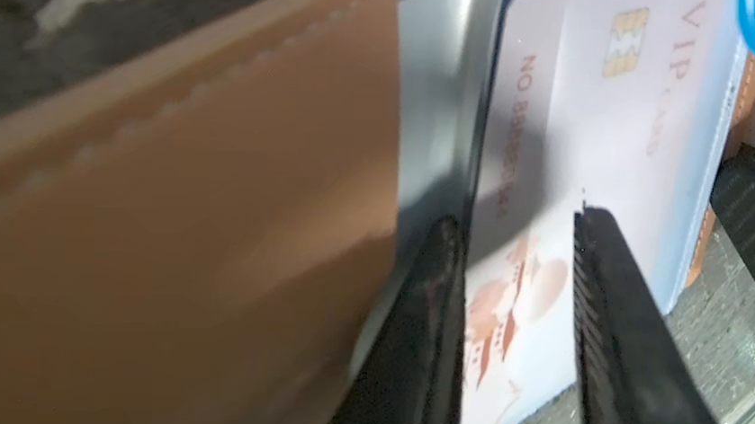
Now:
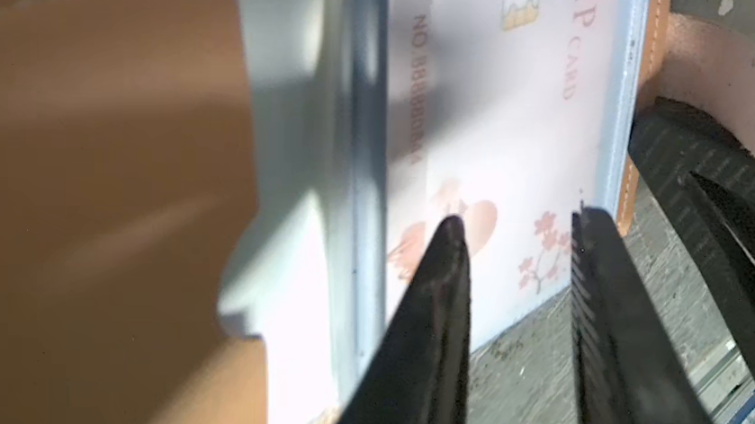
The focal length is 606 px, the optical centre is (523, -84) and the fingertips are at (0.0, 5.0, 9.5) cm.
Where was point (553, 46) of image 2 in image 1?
[646, 98]
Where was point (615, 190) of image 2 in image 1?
[692, 241]
